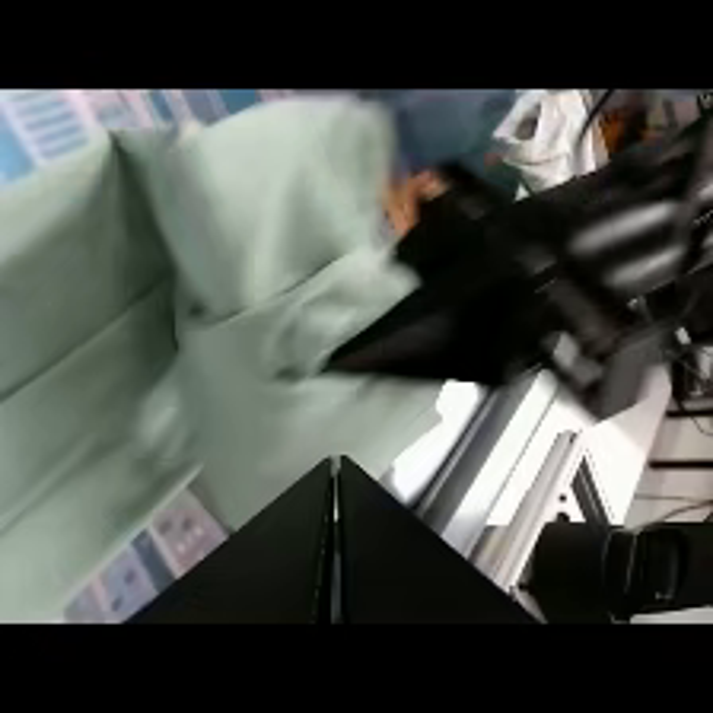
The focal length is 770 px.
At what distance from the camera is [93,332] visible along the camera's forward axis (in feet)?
1.349

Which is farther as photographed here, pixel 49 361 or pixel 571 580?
pixel 571 580

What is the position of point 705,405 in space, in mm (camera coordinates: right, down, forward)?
(1467, 146, 3008)

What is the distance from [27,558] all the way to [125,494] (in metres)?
0.061

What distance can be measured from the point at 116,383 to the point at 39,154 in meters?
0.126

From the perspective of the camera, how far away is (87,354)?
40.9 cm

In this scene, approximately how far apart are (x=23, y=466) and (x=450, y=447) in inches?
16.84

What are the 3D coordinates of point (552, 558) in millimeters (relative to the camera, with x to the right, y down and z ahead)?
(213, 184, 740)

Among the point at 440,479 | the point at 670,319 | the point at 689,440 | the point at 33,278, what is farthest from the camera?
the point at 689,440

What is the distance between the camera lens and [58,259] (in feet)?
1.254

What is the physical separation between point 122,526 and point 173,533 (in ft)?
0.152

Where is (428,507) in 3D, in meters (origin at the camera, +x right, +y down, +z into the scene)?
(0.085, 0.123, 0.678)

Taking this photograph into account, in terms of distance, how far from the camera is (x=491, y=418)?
766mm

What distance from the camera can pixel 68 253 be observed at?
0.385 m

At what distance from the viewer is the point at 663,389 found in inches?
45.43

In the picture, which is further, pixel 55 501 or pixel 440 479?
pixel 440 479

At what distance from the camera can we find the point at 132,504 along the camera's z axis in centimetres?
42.7

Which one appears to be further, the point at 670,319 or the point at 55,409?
the point at 670,319

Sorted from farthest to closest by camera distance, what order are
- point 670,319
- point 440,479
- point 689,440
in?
point 689,440, point 670,319, point 440,479

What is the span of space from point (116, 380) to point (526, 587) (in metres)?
0.486

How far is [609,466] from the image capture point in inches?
38.05

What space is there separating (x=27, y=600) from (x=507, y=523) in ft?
1.658

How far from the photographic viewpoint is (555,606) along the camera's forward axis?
74.5 cm
